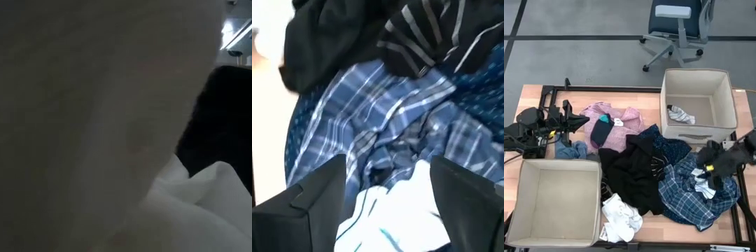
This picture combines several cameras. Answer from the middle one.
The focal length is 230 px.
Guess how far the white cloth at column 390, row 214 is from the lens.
227 mm
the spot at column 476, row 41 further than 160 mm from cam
yes
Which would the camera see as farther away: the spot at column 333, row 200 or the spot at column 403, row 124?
the spot at column 403, row 124
